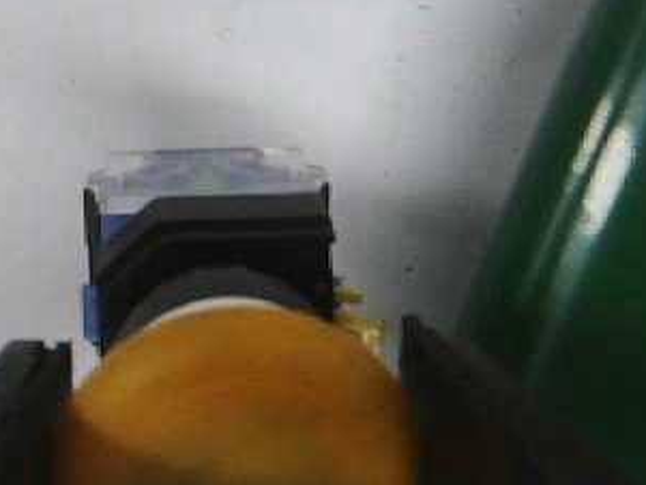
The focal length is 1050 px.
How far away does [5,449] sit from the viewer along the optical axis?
3.70 inches

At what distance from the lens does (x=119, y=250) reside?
0.460 feet

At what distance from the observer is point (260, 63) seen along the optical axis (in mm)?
232

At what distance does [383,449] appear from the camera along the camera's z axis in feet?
0.36

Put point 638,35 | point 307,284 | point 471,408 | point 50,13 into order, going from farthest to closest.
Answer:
point 50,13
point 638,35
point 307,284
point 471,408

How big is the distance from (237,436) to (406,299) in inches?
5.88

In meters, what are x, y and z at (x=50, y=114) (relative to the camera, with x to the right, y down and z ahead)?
(-0.060, -0.028, 0.227)

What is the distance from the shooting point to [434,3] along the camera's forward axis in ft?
0.77

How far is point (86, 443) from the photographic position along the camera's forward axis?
10.7 centimetres

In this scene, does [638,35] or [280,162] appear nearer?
[638,35]

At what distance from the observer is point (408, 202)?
0.25m

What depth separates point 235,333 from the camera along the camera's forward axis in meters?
0.11

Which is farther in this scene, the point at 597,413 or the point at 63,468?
the point at 597,413

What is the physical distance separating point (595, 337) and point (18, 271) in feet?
0.41

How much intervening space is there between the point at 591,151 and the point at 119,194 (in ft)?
0.26

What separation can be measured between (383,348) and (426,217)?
0.112 ft

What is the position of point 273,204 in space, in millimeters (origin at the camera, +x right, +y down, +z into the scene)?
(-7, -5, 141)

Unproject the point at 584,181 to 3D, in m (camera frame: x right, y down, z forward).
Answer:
(0.043, -0.010, 0.179)

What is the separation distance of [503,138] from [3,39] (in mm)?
115

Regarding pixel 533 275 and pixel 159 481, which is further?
pixel 533 275

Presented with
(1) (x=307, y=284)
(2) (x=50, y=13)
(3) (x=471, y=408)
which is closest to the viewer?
(3) (x=471, y=408)

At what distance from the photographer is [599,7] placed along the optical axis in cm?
17.9

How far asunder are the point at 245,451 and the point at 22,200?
0.14 metres
